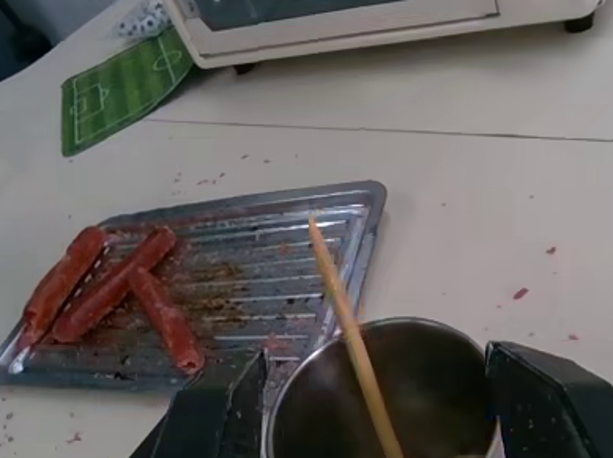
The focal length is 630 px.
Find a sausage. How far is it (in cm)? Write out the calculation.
Position in the image: (95, 306)
Endpoints: (57, 340), (172, 233)
Size in the image = sqrt((172 - 57)^2 + (340 - 233)^2) = 157 px
Actual size ≈ 9.1 cm
Depth = focal length * actual size / size in the image = 630 * 9.1 / 157 = 36.5 cm
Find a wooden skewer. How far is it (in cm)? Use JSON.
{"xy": [344, 310], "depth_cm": 18.9}
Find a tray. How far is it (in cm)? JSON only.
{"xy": [241, 274], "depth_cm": 34.9}
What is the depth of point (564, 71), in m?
0.378
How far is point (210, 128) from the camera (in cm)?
50.2
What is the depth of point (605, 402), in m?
0.076
